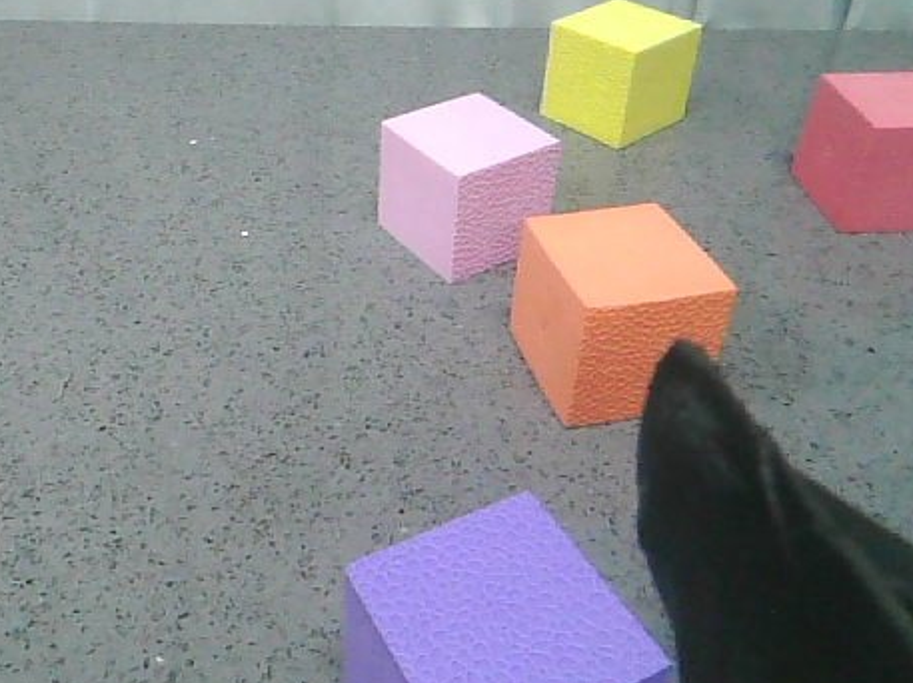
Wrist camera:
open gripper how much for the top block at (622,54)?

3.3 inches

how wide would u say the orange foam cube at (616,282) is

3.6 inches

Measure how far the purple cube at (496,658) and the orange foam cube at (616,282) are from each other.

6.4 inches

